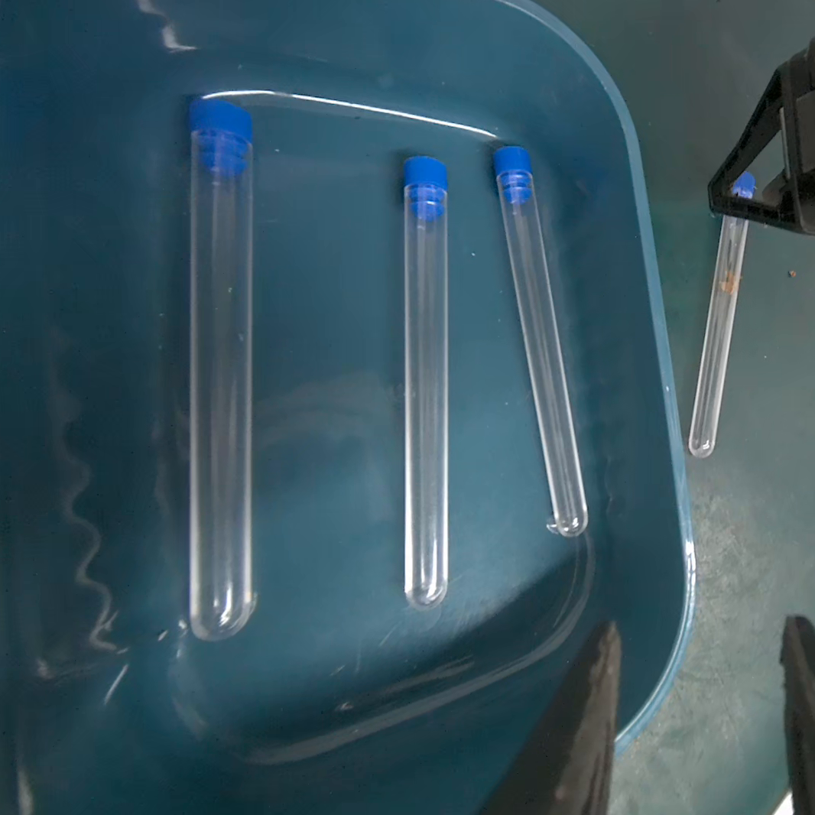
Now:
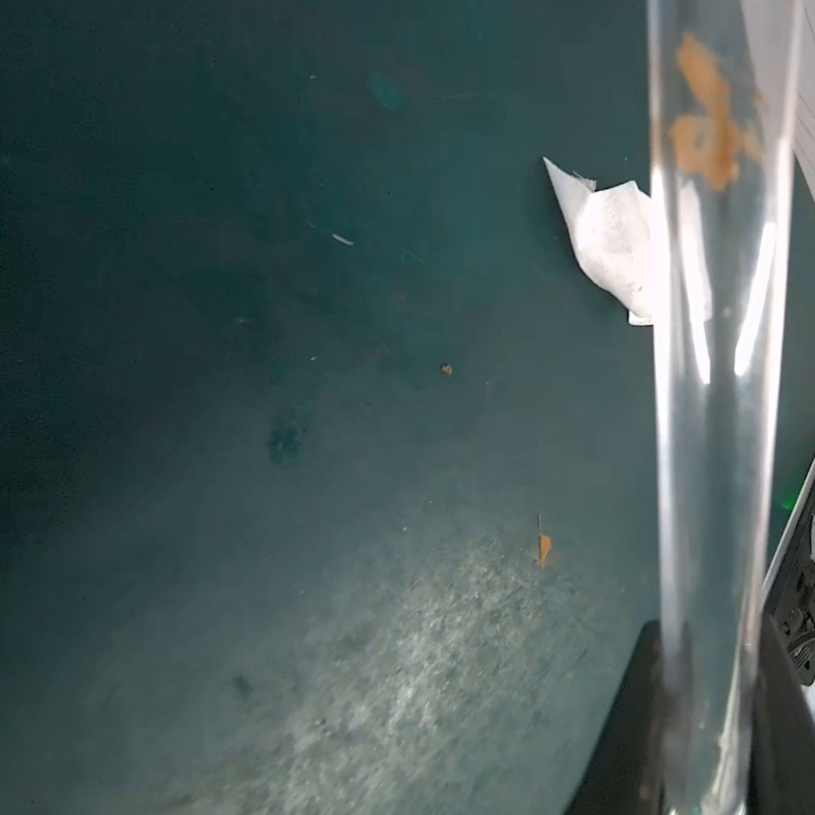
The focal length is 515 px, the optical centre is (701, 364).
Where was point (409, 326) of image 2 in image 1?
[779, 244]
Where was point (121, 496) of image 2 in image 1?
[673, 287]
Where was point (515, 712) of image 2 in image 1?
[809, 502]
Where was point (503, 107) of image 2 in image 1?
out of view
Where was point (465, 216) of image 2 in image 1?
hidden
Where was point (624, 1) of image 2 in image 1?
out of view
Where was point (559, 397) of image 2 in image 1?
out of view
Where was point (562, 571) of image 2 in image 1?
out of view
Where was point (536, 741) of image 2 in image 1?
out of view
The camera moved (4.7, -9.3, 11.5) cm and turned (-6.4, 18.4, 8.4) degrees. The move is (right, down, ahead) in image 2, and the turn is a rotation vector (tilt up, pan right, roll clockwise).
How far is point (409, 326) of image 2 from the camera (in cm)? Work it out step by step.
In image 1: (779, 244)
Lens distortion: small
With the camera's turn undone = (779, 244) rotated by (6.4, -18.4, -8.4) degrees = (589, 182)
Parallax in x = 589 − 409 = 180 px
Pixels from centre = 589 − 701 = -112 px
Depth = (focal length × move right − pixels from centre × move ahead) / parallax = (515 × 4.7 − (-112) × 11.5) / 180 = (2420.5 − (-1288)) / 180 = 3708.5 / 180 = 20.6 cm
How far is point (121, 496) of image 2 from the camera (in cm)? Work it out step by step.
In image 1: (673, 287)
Lens distortion: small
With the camera's turn undone = (673, 287) rotated by (6.4, -18.4, -8.4) degrees = (478, 237)
Parallax in x = 478 − 121 = 357 px
Pixels from centre = 478 − 701 = -223 px
Depth = (focal length × move right − pixels from centre × move ahead) / parallax = (515 × 4.7 − (-223) × 11.5) / 357 = (2420.5 − (-2564.5)) / 357 = 4985 / 357 = 14.0 cm
